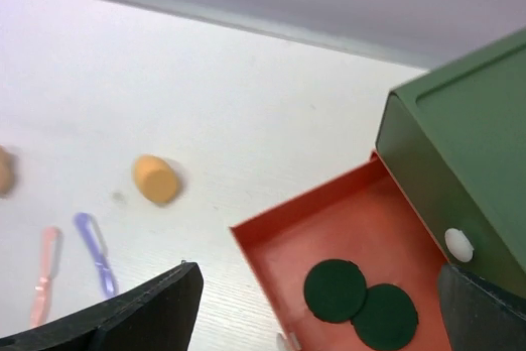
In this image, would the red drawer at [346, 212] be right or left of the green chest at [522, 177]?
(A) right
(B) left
(B)
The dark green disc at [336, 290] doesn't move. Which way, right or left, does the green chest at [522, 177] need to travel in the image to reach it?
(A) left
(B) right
(A)
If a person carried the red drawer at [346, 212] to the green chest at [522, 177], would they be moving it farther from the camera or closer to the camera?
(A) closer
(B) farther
(A)
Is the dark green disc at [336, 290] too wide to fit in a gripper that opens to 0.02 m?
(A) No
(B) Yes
(B)
